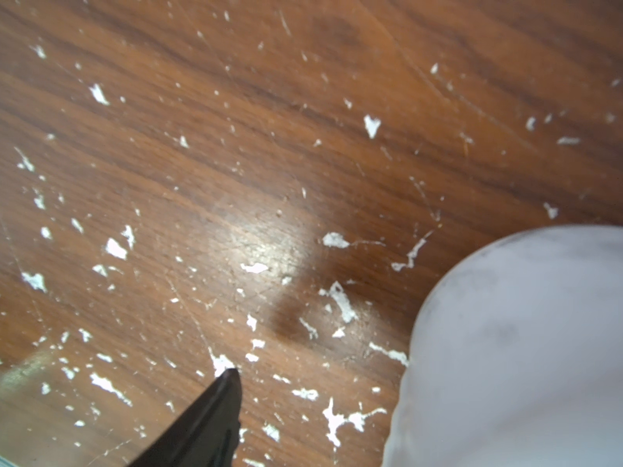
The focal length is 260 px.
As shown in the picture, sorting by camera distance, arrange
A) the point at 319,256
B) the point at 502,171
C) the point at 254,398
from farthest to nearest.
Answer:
the point at 254,398 > the point at 319,256 > the point at 502,171

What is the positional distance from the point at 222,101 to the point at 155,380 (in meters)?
0.13

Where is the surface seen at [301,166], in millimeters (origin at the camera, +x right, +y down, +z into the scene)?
(-3, -21, 87)

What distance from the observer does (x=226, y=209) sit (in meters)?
0.10

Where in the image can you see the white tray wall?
(552,344)

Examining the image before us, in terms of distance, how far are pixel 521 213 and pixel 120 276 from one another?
0.518 ft

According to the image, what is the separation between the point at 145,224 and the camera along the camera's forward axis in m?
0.11

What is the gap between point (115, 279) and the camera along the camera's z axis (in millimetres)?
125

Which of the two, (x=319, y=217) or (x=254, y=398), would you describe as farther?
(x=254, y=398)

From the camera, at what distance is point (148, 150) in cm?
10.0

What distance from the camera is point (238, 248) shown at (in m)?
0.10

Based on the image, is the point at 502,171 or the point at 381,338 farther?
the point at 381,338

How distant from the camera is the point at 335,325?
0.10m

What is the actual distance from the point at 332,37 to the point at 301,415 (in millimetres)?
138

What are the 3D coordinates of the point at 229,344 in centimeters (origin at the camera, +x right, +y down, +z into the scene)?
(-3.6, 4.6, 11.9)

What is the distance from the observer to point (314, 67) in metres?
0.08

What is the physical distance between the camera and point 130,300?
127mm

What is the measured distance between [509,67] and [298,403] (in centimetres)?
13.7
